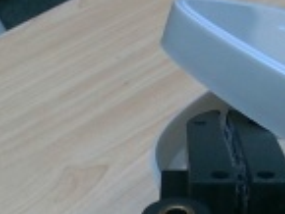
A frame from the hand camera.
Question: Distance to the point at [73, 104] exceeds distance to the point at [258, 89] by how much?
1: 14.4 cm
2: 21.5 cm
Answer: 2: 21.5 cm

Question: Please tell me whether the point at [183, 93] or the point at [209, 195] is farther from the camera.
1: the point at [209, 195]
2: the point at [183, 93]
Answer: 2: the point at [183, 93]

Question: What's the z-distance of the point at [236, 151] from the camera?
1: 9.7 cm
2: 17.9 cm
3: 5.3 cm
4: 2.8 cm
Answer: 1: 9.7 cm

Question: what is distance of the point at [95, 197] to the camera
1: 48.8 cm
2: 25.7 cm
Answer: 2: 25.7 cm

